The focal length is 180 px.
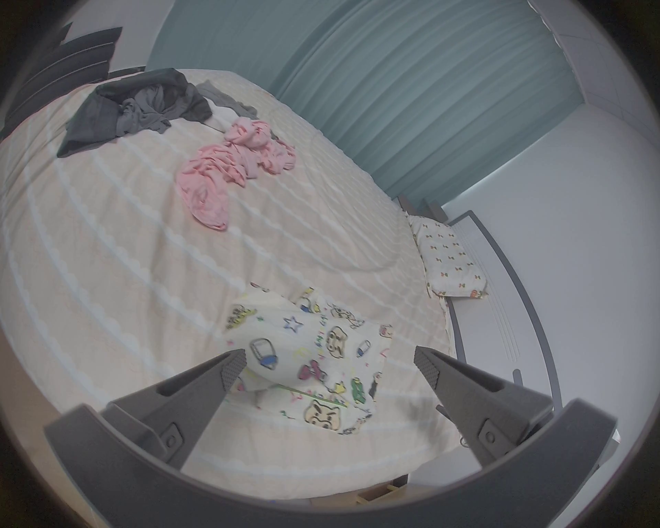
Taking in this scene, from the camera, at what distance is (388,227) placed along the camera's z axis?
2.769ft

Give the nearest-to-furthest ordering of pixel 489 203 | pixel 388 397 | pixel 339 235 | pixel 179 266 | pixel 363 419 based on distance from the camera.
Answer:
pixel 179 266 → pixel 363 419 → pixel 388 397 → pixel 339 235 → pixel 489 203

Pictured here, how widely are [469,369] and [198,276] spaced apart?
0.966 feet

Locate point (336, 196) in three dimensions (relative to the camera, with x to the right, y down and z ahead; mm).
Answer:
(25, -245, 625)

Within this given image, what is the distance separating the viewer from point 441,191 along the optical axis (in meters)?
1.415

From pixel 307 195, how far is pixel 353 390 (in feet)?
1.589

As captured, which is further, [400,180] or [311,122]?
[400,180]

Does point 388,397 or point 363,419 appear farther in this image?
point 388,397

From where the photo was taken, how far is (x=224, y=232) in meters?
0.278

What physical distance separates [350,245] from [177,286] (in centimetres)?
42.3

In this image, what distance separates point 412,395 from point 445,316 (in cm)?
61.0

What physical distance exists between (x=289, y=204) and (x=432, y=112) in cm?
139.8

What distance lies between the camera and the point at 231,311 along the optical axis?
0.205 metres

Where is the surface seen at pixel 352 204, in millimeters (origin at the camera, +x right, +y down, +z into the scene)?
(94, -238, 690)

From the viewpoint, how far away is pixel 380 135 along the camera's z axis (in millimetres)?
1157

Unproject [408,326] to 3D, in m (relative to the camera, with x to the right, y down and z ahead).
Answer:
(0.253, 0.198, 0.521)

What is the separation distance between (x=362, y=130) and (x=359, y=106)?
0.184 metres

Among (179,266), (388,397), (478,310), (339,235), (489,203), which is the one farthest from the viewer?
(489,203)

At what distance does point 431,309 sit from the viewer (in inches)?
29.00

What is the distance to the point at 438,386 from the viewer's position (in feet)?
0.221

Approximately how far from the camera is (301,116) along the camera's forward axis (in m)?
1.115

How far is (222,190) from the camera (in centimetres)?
29.1
